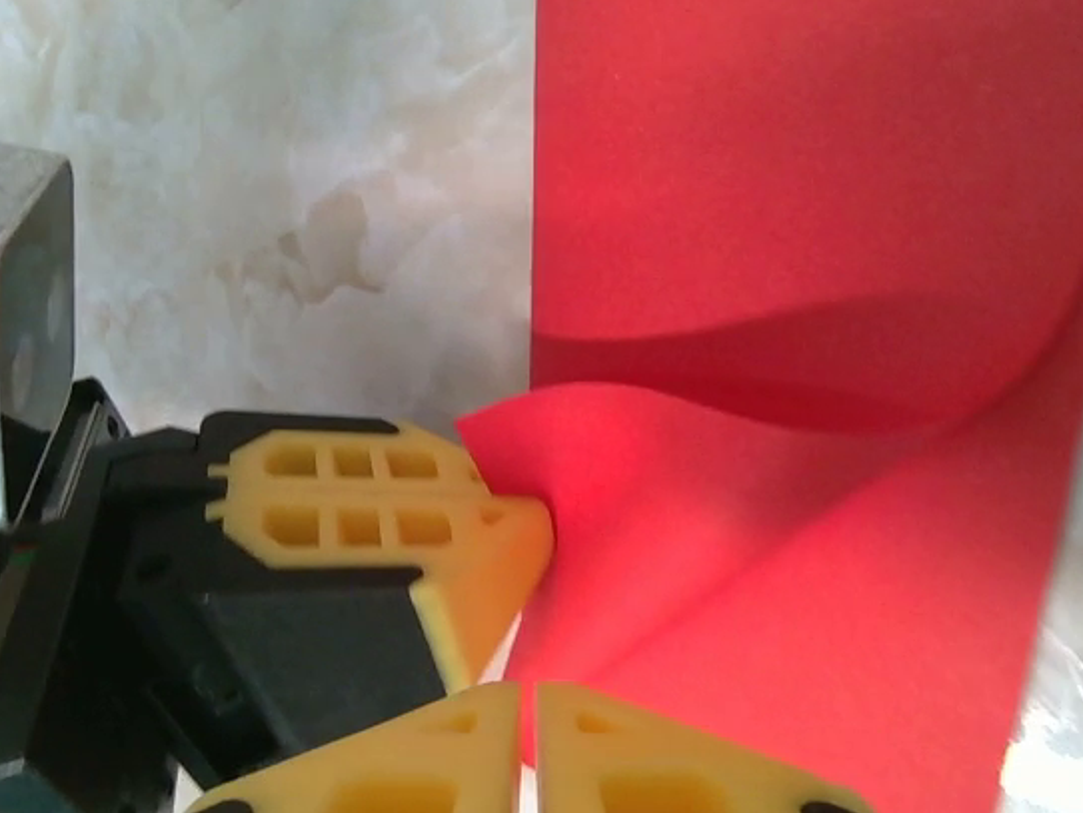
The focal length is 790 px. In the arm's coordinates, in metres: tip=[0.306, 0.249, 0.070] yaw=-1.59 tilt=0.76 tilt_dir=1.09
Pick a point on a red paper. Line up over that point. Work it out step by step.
Red paper: at (838, 162)
Where the gripper would land: (751, 585)
Gap right in the picture ≈ 0.013 m
Gap up in the picture ≈ 0.070 m
Picture right, in the arm's axes = (cos(yaw), sin(yaw)) = (cos(-1.59), sin(-1.59)) = (-0.019, -1.000)
Picture up, in the arm's axes = (-sin(yaw), cos(yaw)) = (1.000, -0.019)
Move = gap right · picture right + gap up · picture up = 0.013 · (-0.019, -1.000) + 0.070 · (1.000, -0.019) = (0.070, -0.014) m
Target = tip + move = (0.306, 0.249) + (0.070, -0.014) = (0.376, 0.235) m
Length of the move = √(0.070² + (-0.014)²) = 0.071 m
Already lined up (within 0.02 m)? 0.071 ≥ 0.02, so no
